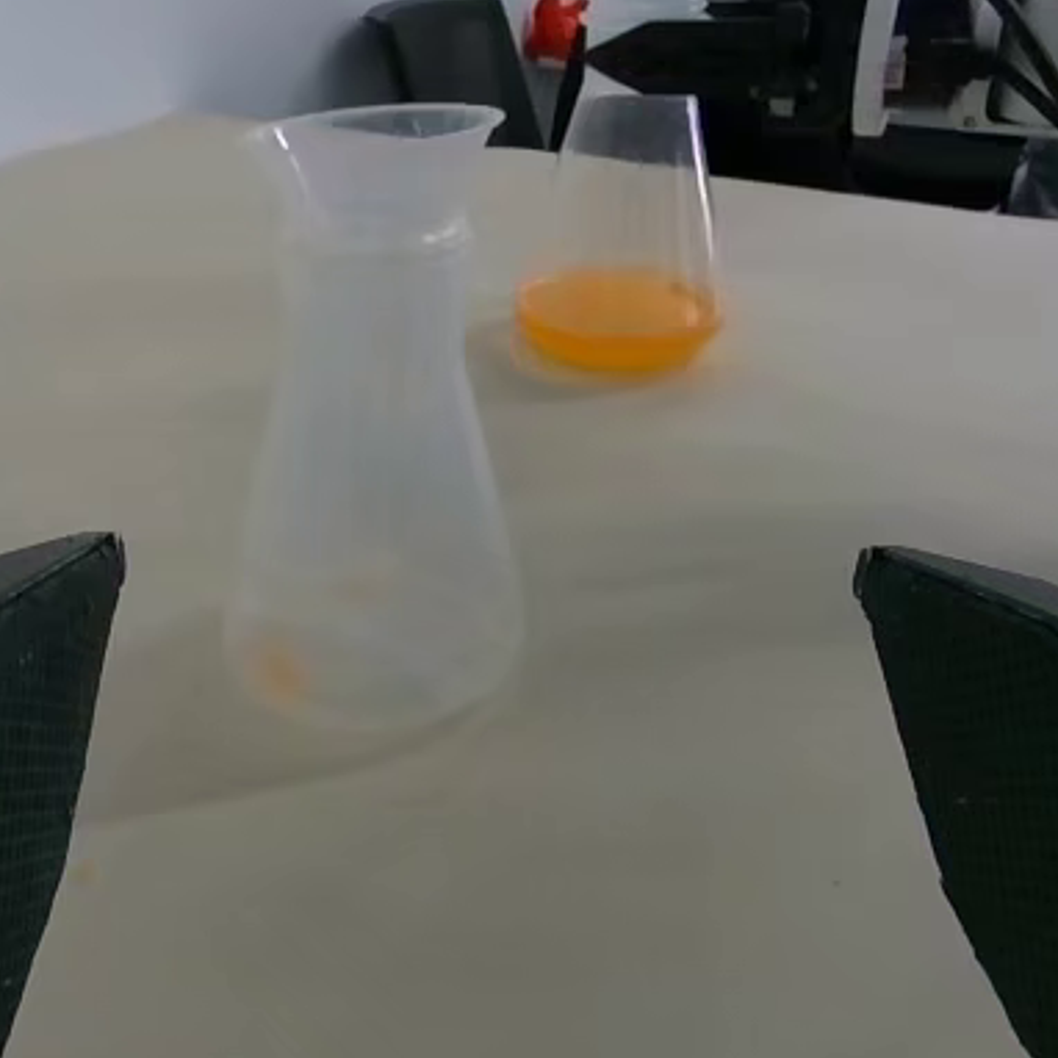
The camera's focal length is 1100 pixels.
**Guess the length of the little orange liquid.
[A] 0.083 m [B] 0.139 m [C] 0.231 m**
[A] 0.083 m

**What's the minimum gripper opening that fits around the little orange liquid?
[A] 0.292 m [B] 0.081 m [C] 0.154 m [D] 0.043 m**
[D] 0.043 m

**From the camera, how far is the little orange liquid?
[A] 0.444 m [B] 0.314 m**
[A] 0.444 m

